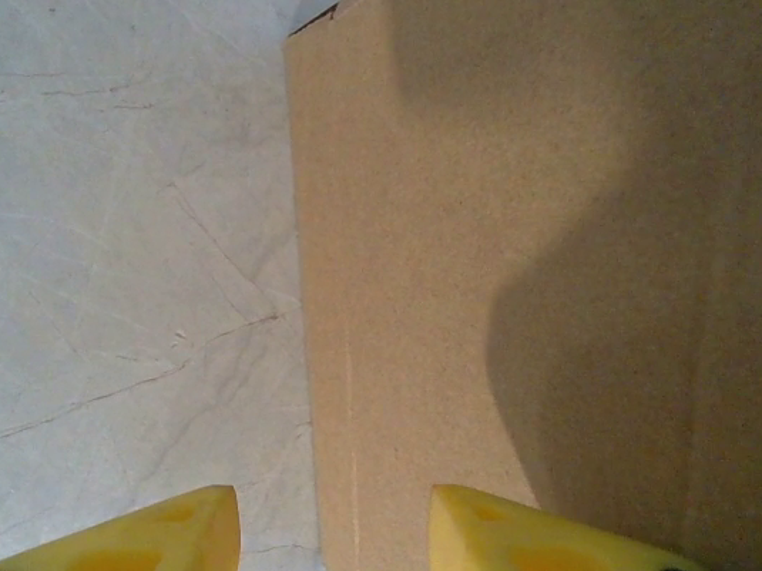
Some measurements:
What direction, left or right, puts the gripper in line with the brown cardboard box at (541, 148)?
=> Horizontally, the brown cardboard box at (541, 148) is offset from the gripper to the right.
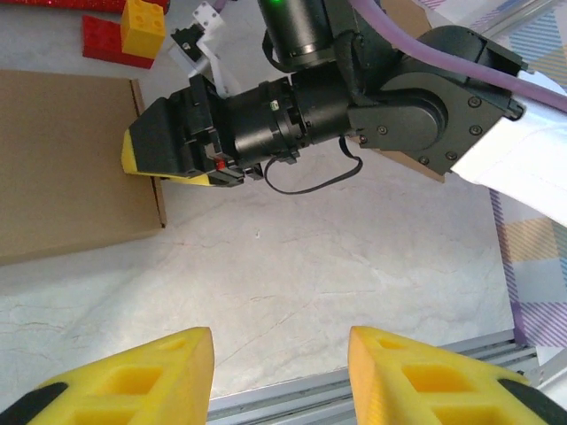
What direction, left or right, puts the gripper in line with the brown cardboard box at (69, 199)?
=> Horizontally, the brown cardboard box at (69, 199) is offset from the gripper to the left.
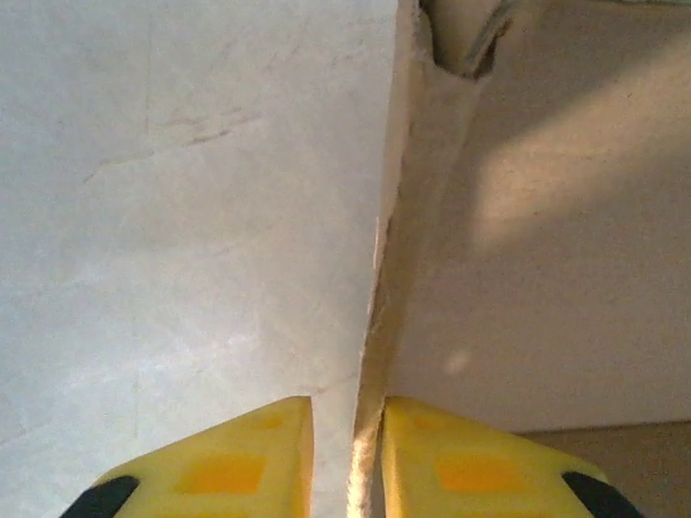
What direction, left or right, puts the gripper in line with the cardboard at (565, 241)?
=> Horizontally, the cardboard at (565, 241) is offset from the gripper to the right.
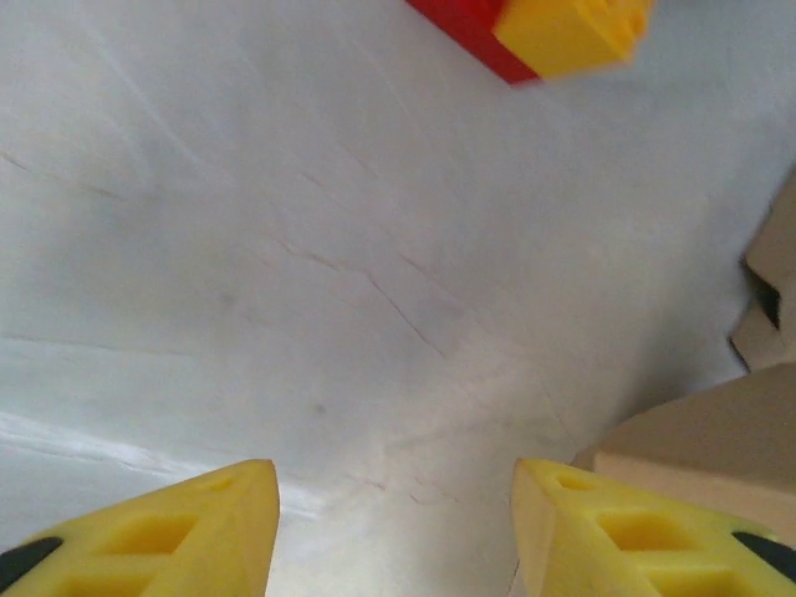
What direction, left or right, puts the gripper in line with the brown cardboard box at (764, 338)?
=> Horizontally, the brown cardboard box at (764, 338) is offset from the gripper to the right.
